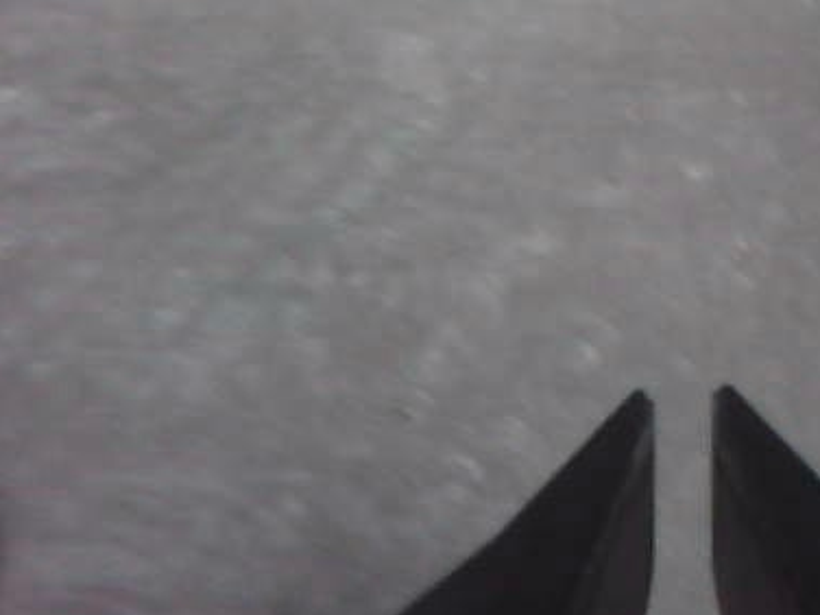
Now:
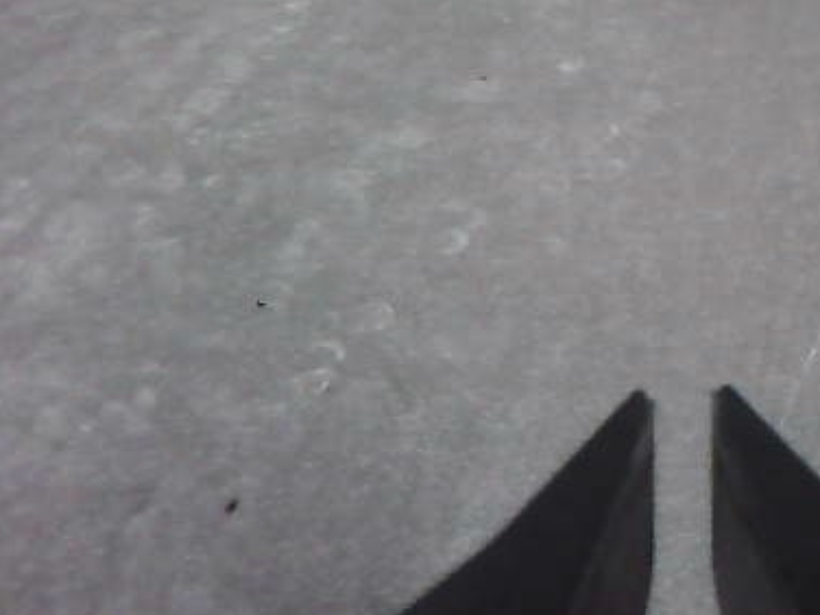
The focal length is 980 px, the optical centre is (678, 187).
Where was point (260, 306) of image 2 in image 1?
[399, 413]
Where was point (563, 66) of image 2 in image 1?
[689, 172]
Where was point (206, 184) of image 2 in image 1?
[350, 282]
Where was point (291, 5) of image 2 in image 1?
[432, 98]
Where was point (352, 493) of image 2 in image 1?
out of view
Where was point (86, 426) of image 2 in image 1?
[235, 529]
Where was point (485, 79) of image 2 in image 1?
[613, 183]
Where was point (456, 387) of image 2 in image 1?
hidden
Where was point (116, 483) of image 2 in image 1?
[262, 592]
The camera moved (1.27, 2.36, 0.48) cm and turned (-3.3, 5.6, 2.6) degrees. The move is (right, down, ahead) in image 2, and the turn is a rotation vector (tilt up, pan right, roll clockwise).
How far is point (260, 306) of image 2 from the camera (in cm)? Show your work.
Match in image 1: (399, 413)
Lens distortion: small
Corrected for the turn = (399, 413) rotated by (3.3, -5.6, -2.6) degrees = (306, 375)
Parallax in y = 375 - 306 = 69 px
Pixels from centre = 375 - 187 = 188 px
Depth = (focal length · move down - pixels from centre · move ahead) / parallax = (980 · 2.36 - 188 · 0.48) / 69 = (2312.8 - 90.24) / 69 = 2222.56 / 69 = 32.2 cm
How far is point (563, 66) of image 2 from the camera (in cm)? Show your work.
Match in image 1: (689, 172)
Lens distortion: small
Corrected for the turn = (689, 172) rotated by (3.3, -5.6, -2.6) degrees = (591, 117)
Parallax in y = 117 - 66 = 51 px
Pixels from centre = 117 - 187 = -70 px
Depth = (focal length · move down - pixels from centre · move ahead) / parallax = (980 · 2.36 - (-70) · 0.48) / 51 = (2312.8 - (-33.6)) / 51 = 2346.4 / 51 = 46.0 cm
